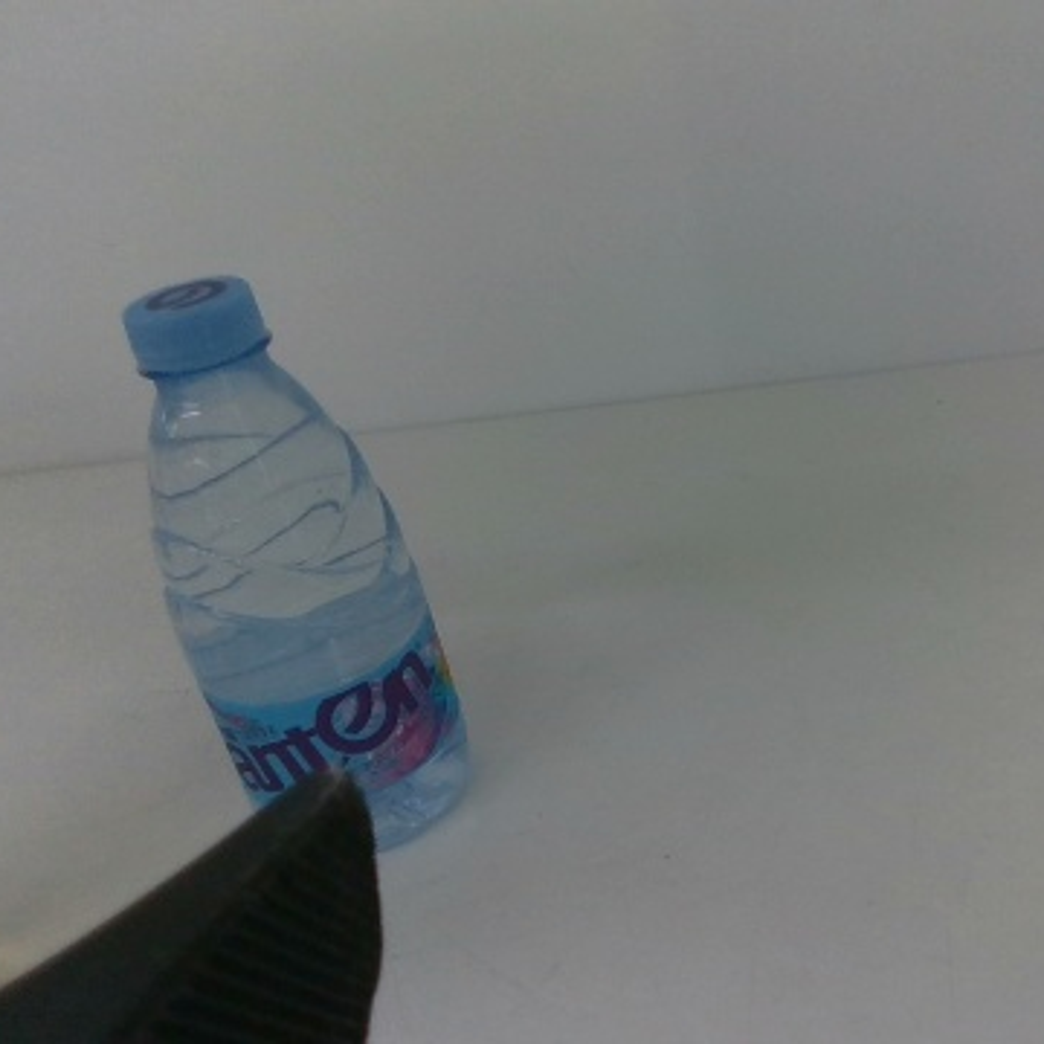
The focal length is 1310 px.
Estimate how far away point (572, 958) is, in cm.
33.3
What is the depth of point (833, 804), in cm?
37.0
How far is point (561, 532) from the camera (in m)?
0.542
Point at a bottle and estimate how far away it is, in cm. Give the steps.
Position in the image: (294, 598)
Edges: (174, 287), (390, 844)
Size in the image = √((390 − 174)² + (844 − 287)²) = 597 px
True size ≈ 16.5 cm
Distance = focal length × true size / size in the image = 1310 × 16.5 / 597 = 36.2 cm
